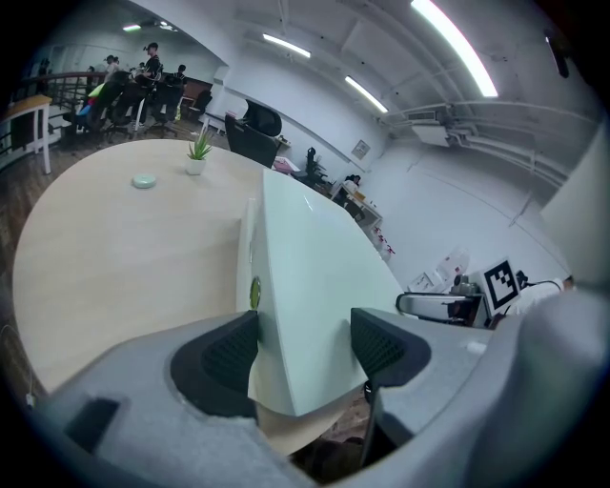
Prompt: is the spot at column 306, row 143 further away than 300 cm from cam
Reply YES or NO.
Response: YES

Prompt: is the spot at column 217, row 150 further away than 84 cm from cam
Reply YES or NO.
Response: NO

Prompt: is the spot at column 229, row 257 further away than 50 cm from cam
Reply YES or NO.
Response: NO

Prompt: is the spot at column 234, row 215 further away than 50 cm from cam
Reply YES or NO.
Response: NO

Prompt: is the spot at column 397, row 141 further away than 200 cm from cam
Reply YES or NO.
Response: YES

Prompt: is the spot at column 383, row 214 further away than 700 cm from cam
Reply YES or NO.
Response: NO

